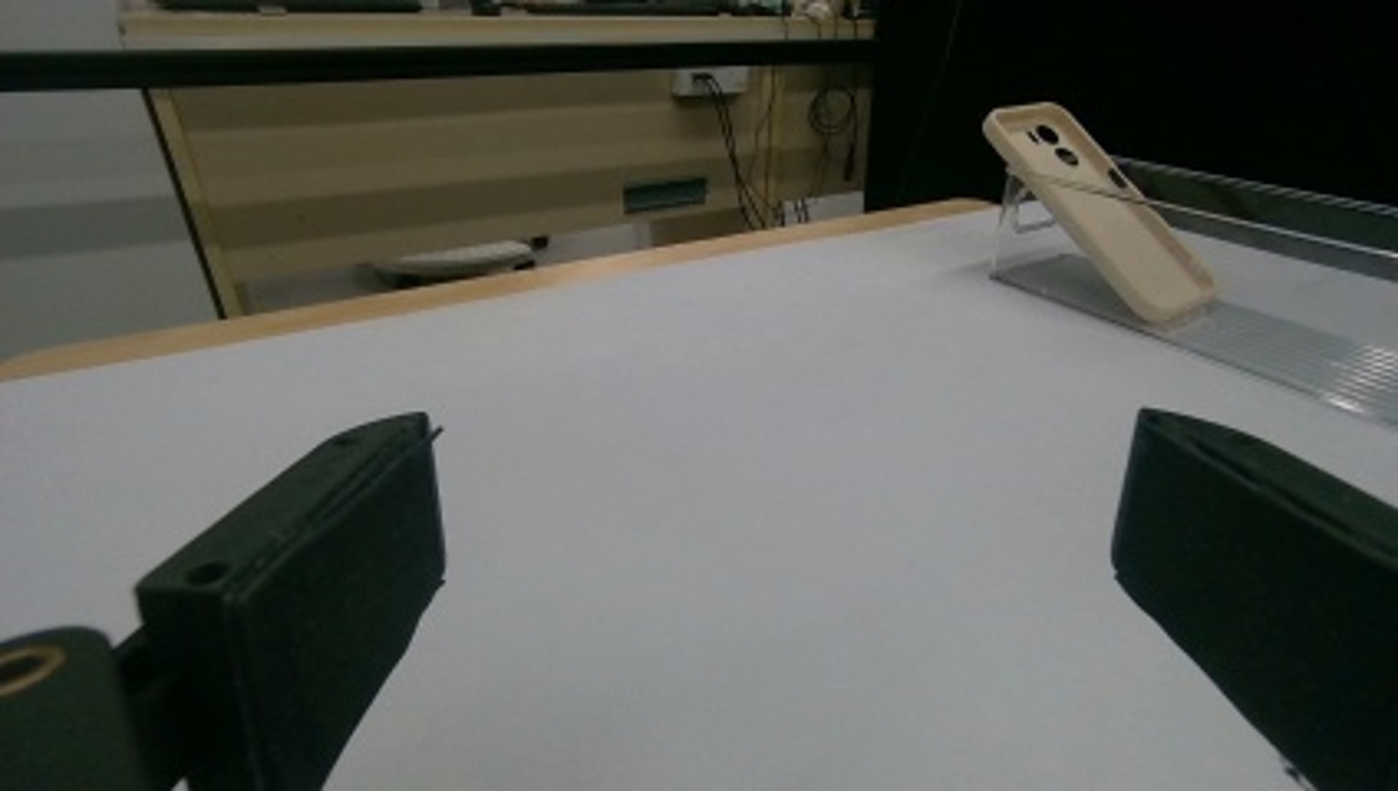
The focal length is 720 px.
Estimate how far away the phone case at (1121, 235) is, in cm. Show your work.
True span ~ 17.2 cm
Edge pixels: (1009, 109), (1189, 311)
Span in the image = sqrt((1189 - 1009)**2 + (311 - 109)**2) = 271 px
Depth = focal length * true span / span in the image = 720 * 17.2 / 271 = 45.7 cm
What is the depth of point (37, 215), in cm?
108.1
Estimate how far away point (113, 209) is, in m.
1.12
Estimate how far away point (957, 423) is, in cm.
31.9
